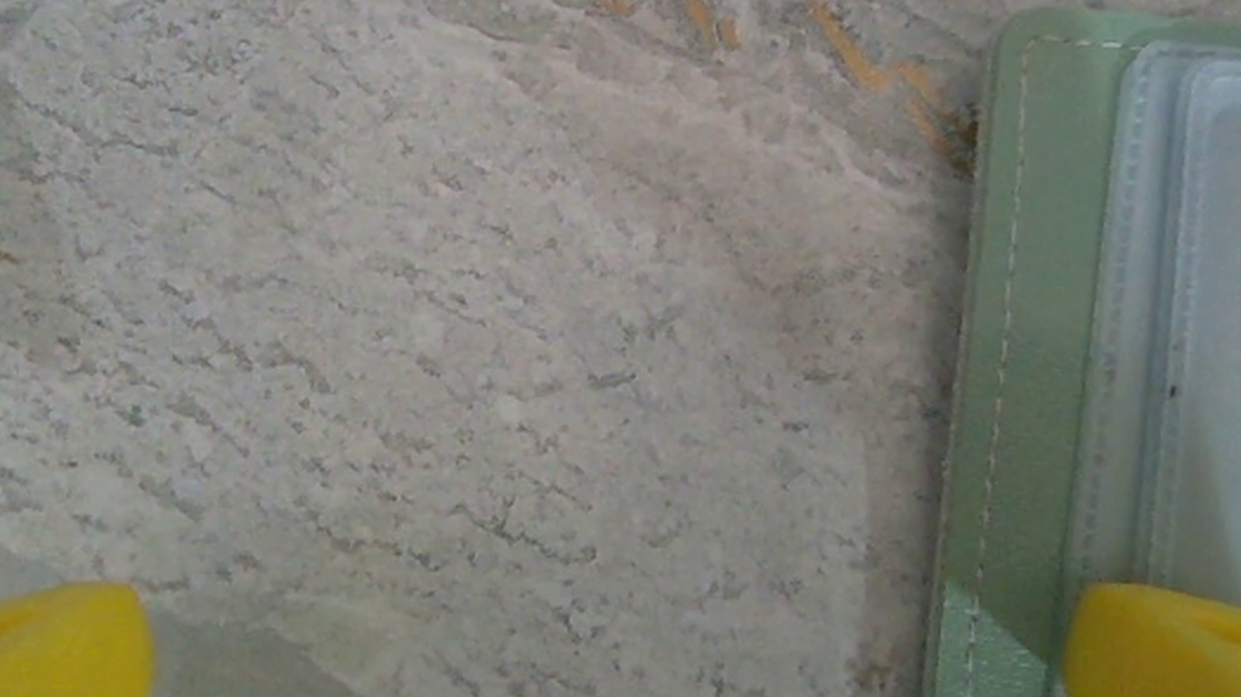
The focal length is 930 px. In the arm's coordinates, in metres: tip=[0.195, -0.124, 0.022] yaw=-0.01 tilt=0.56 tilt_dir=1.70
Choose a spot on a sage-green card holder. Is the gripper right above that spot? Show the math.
Sage-green card holder: at (1145, 435)
Spot straight below the gripper: (614, 613)
Gap right in the image ≈ 0.056 m
Gap up in the image ≈ 0.020 m
Image right, in the arm's axes = (cos(yaw), sin(yaw)) = (cos(-0.01), sin(-0.01)) = (1.000, -0.010)
Image up, in the arm's axes = (-sin(yaw), cos(yaw)) = (0.010, 1.000)
Move = gap right * image right + gap up * image up = 0.056 * (1.000, -0.010) + 0.020 * (0.010, 1.000) = (0.056, 0.019) m
New position = tip + move = (0.195, -0.124) + (0.056, 0.019) = (0.251, -0.105) m
Length of the move = sqrt(0.056^2 + 0.019^2) = 0.059 m
Lined up (within 0.02 m)? 0.059 >= 0.02, so no
